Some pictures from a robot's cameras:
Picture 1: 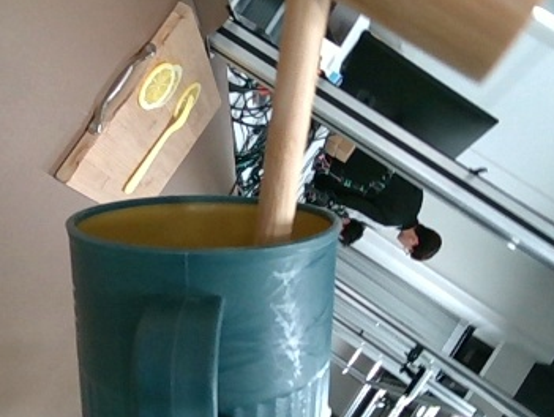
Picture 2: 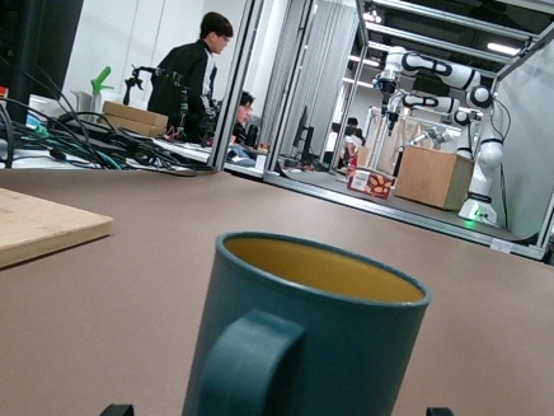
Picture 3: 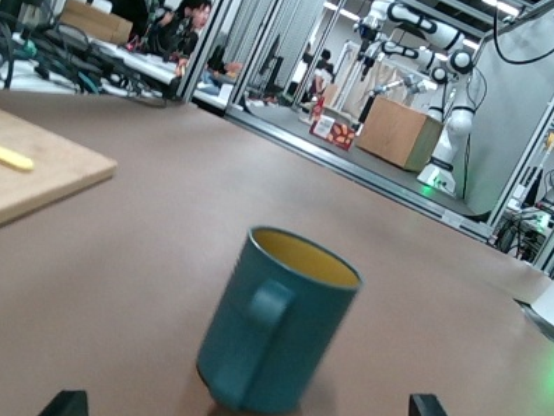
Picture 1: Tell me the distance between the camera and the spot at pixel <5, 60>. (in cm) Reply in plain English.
In camera coordinates, the spot at pixel <5, 60> has a depth of 45.3 centimetres.
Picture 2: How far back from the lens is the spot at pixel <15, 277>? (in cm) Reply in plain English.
The distance from the camera to the spot at pixel <15, 277> is 34.3 centimetres.
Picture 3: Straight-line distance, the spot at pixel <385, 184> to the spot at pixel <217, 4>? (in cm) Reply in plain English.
Measured point to point, the spot at pixel <385, 184> and the spot at pixel <217, 4> are 93.7 centimetres apart.
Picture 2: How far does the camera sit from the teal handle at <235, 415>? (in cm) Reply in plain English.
The depth of the teal handle at <235, 415> is 12.8 centimetres.
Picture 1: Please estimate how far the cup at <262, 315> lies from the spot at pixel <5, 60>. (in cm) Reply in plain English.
Between the cup at <262, 315> and the spot at pixel <5, 60>, the distance is 39.1 centimetres.
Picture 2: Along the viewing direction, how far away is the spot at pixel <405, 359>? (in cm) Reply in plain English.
The spot at pixel <405, 359> sits 16.0 centimetres from the camera.
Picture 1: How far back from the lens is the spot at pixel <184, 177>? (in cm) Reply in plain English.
From the look of it, the spot at pixel <184, 177> is 110.7 centimetres from the camera.
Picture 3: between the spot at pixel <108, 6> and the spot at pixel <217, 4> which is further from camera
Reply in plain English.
Comparing the spot at pixel <108, 6> with the spot at pixel <217, 4>, the object at greater depth is the spot at pixel <108, 6>.
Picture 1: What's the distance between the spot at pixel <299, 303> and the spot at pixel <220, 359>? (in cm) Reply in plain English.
The distance from the spot at pixel <299, 303> to the spot at pixel <220, 359> is 2.5 centimetres.
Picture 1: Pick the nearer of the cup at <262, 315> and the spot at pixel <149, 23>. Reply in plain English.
In the comparison between the cup at <262, 315> and the spot at pixel <149, 23>, the closer to the camera is the cup at <262, 315>.
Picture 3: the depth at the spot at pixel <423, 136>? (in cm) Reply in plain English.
The camera sees the spot at pixel <423, 136> at a depth of 291.7 centimetres.
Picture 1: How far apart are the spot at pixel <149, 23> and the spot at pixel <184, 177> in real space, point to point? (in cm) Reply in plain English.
The segment joining the spot at pixel <149, 23> and the spot at pixel <184, 177> has a length of 49.7 centimetres.
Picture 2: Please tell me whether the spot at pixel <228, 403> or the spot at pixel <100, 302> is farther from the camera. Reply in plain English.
When the spot at pixel <228, 403> and the spot at pixel <100, 302> are compared by camera distance, the farther is the spot at pixel <100, 302>.
